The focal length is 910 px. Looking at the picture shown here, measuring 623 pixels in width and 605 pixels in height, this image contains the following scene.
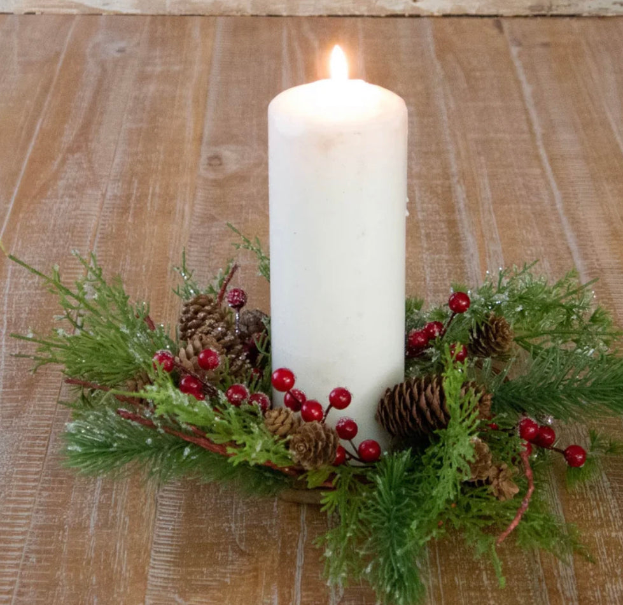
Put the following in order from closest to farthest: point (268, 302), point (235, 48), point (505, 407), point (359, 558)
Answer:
1. point (359, 558)
2. point (505, 407)
3. point (268, 302)
4. point (235, 48)

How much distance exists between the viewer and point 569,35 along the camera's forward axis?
135 cm

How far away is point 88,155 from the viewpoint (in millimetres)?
1062

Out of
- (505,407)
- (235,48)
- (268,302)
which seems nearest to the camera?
(505,407)

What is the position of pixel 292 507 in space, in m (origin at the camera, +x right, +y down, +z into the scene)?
(-0.01, 0.13, 0.56)

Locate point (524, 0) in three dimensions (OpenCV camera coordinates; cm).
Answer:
(33, -47, 142)

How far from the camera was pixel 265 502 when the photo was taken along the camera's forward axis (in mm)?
560

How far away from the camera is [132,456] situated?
1.72ft

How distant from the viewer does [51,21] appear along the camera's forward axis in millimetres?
1402

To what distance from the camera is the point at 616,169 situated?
1.03 meters

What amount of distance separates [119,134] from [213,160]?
5.3 inches

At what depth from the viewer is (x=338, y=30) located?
4.51 ft

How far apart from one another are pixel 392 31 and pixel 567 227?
0.57 m

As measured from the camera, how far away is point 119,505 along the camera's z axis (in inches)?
22.5

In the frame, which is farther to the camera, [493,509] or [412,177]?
[412,177]

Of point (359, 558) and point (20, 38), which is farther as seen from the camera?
point (20, 38)

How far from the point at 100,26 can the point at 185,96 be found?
0.94 feet

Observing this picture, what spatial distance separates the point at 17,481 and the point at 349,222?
29cm

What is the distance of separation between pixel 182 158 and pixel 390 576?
2.28 ft

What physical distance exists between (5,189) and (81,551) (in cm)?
56

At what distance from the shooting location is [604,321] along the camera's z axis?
0.64m

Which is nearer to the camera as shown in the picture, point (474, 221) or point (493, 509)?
point (493, 509)

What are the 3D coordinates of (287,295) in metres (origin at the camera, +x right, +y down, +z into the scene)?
(-0.01, 0.00, 0.52)
